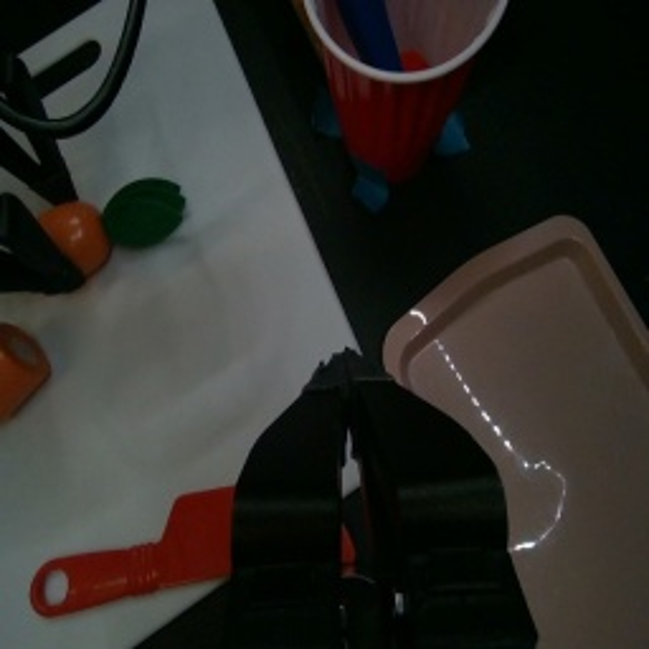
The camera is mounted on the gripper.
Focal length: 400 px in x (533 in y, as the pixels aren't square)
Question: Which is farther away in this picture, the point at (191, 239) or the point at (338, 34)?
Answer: point at (191, 239)

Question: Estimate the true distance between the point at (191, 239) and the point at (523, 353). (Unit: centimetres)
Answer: 23.2

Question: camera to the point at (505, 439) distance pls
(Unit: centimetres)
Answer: 24.1

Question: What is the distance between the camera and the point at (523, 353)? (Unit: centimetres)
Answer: 25.0

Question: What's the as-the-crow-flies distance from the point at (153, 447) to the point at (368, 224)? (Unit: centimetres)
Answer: 18.1

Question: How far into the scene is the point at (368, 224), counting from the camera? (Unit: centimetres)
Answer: 27.7

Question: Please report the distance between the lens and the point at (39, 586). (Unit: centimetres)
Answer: 24.0

